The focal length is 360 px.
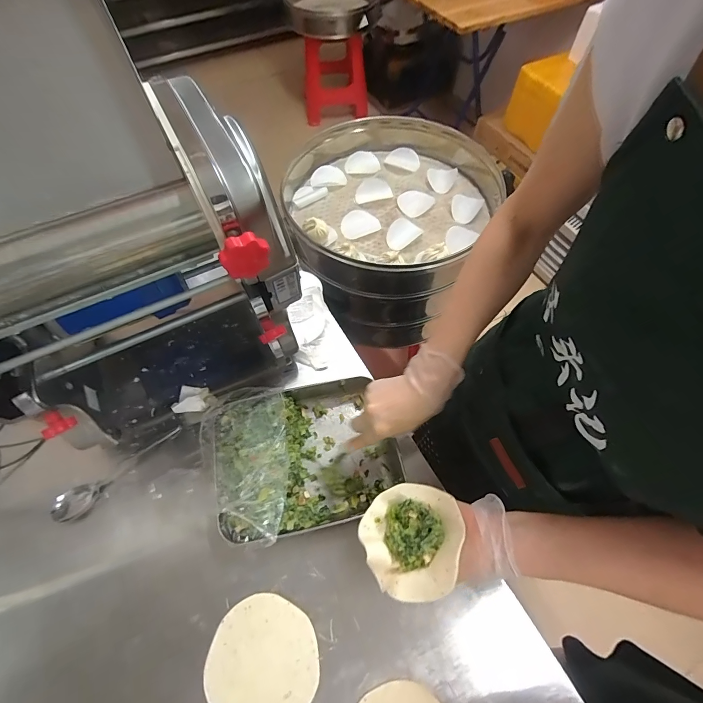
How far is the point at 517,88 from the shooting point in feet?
4.593

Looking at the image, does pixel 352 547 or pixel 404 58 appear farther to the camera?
pixel 404 58

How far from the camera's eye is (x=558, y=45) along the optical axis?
167.0cm

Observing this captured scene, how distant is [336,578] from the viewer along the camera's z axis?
18.69 inches

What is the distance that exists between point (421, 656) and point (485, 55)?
2.162 metres

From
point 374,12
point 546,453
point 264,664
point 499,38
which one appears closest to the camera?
point 546,453

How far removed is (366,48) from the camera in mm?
2009

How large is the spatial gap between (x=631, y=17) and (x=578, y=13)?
2078mm

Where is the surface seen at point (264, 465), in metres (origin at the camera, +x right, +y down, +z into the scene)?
(-0.118, 0.155, 0.492)

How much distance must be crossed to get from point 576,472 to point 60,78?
2.143ft

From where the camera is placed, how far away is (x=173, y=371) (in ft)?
2.011

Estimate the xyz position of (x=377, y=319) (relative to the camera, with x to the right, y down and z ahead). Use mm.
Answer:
(66, -80, 898)

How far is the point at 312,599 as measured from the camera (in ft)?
1.517

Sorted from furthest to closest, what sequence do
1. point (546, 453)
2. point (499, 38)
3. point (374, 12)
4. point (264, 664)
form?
point (374, 12)
point (499, 38)
point (264, 664)
point (546, 453)

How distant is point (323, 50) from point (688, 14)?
2507 millimetres

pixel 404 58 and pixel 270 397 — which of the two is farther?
pixel 404 58

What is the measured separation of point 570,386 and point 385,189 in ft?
2.571

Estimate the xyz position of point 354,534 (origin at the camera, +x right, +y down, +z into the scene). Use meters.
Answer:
(0.004, 0.251, 0.496)

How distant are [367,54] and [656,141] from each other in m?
2.384

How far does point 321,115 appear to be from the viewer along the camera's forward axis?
216.5 centimetres

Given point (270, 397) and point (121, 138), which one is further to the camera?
point (270, 397)

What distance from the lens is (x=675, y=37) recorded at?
0.630 ft

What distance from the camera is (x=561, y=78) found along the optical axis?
1.446 meters
